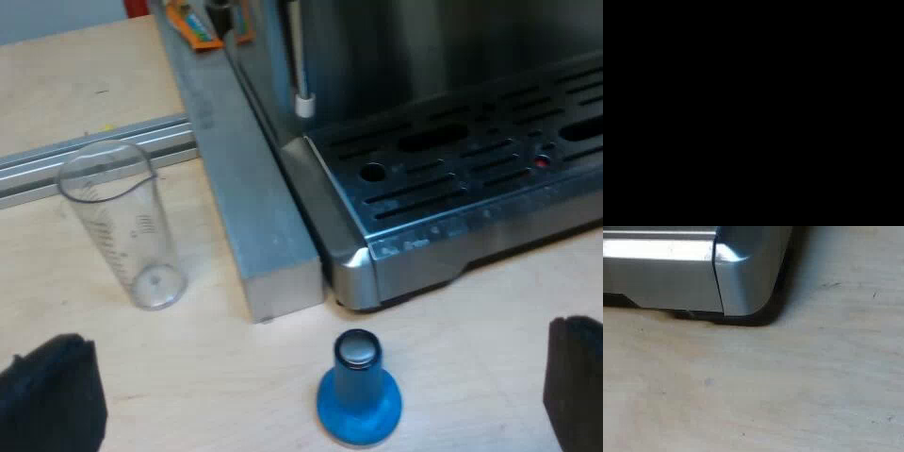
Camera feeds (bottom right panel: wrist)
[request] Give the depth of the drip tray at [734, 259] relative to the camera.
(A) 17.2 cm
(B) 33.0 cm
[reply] (B) 33.0 cm
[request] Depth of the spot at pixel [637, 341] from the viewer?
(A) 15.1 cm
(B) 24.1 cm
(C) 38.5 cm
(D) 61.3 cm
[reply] (C) 38.5 cm
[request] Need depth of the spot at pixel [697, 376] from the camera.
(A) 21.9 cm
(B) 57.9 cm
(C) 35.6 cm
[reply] (C) 35.6 cm
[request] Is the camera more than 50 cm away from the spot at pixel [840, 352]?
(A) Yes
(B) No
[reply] (B) No
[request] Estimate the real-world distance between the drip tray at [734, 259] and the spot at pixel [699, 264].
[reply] 2.0 cm
